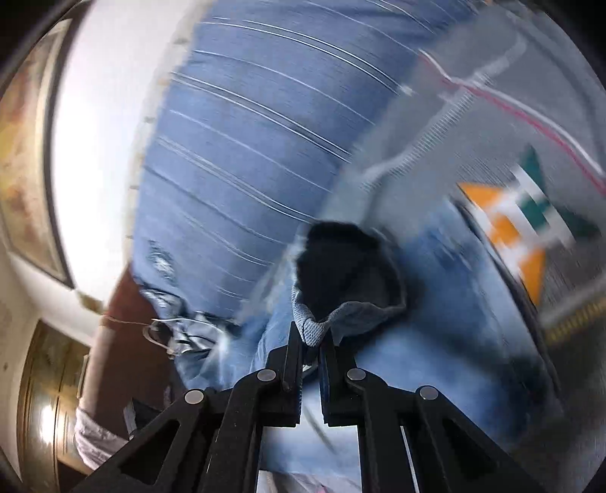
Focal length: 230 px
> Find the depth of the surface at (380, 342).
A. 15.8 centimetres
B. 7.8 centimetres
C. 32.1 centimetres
A. 15.8 centimetres
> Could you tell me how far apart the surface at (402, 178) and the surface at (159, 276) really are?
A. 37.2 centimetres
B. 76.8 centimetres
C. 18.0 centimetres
B. 76.8 centimetres
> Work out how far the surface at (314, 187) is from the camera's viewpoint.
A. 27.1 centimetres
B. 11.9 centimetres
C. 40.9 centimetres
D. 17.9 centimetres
C. 40.9 centimetres
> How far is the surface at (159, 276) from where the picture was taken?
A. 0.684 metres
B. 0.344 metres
A. 0.684 metres
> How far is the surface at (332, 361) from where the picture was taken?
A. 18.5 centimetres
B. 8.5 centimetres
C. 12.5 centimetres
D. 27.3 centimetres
B. 8.5 centimetres
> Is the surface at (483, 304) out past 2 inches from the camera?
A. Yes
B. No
A. Yes
